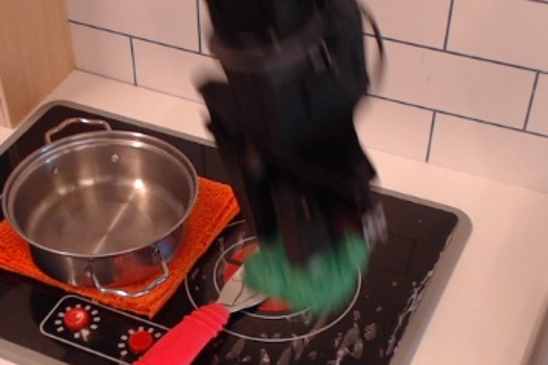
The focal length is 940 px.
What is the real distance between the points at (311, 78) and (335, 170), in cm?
3.5
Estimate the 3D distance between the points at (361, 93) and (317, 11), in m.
0.040
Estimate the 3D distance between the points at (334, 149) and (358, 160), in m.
0.012
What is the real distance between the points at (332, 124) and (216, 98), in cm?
5.4
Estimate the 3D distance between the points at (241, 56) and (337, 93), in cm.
4.8
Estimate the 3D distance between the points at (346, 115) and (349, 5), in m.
0.042
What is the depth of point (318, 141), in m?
0.355
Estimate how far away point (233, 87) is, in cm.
35.1
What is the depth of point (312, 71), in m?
0.339
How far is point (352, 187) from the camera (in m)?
0.334
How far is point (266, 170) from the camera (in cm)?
38.6
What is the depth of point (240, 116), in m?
0.362
